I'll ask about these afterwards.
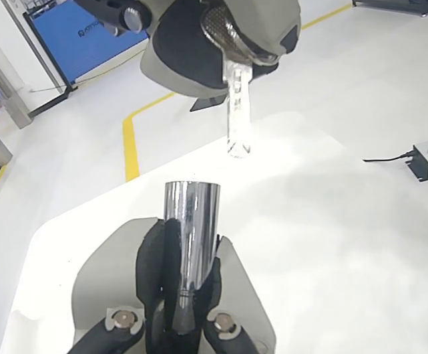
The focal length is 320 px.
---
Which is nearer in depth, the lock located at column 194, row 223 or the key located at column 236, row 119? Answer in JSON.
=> {"result": "lock"}
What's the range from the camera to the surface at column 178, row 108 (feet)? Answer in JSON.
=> {"result_ft": 9.0}
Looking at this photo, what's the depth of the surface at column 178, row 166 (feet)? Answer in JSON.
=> {"result_ft": 2.1}
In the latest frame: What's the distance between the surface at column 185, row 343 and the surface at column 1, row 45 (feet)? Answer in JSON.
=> {"result_ft": 17.8}
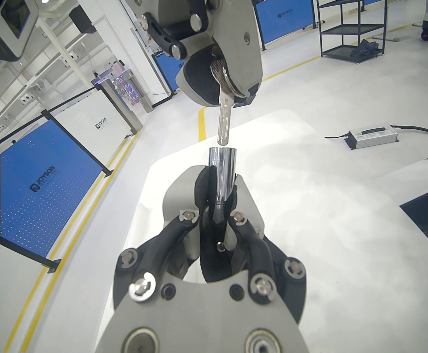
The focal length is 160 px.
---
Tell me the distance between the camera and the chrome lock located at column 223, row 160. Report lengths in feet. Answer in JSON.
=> {"result_ft": 0.4}
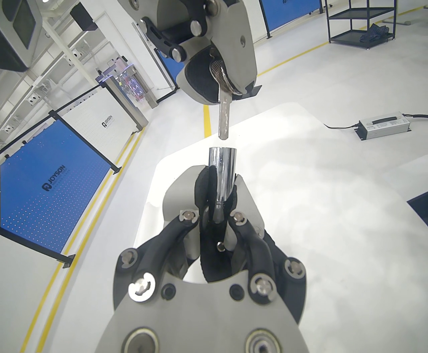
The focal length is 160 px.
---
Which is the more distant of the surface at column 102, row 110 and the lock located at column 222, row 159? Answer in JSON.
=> {"result": "surface at column 102, row 110"}
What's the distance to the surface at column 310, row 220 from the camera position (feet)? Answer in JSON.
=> {"result_ft": 0.9}
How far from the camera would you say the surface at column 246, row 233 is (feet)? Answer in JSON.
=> {"result_ft": 0.3}
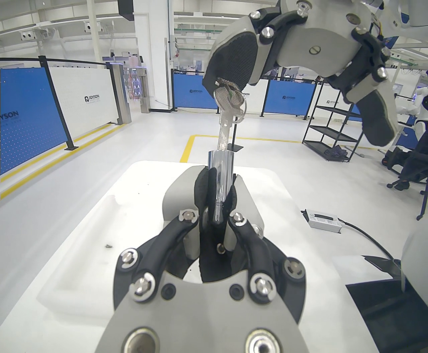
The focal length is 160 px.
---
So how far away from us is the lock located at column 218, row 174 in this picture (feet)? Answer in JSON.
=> {"result_ft": 0.4}
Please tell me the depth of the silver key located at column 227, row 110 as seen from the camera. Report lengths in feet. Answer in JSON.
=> {"result_ft": 0.4}
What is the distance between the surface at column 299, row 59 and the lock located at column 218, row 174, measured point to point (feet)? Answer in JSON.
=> {"result_ft": 0.4}
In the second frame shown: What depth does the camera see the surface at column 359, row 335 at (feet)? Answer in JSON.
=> {"result_ft": 0.5}
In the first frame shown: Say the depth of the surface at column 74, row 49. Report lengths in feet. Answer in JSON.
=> {"result_ft": 15.7}
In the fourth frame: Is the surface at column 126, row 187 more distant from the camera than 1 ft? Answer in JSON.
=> {"result": true}
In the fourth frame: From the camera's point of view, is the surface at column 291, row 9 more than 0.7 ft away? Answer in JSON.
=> {"result": false}
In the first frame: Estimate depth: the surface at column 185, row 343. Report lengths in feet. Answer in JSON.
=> {"result_ft": 0.3}
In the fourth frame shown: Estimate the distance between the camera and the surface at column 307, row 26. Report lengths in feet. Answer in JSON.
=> {"result_ft": 0.3}
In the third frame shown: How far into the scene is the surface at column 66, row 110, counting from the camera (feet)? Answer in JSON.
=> {"result_ft": 7.2}
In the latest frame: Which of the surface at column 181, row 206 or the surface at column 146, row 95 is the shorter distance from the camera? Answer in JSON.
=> {"result": "surface at column 181, row 206"}
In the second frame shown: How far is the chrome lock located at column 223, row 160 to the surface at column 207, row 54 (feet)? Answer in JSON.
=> {"result_ft": 0.2}
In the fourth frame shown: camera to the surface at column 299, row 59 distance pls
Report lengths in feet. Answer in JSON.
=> {"result_ft": 0.4}
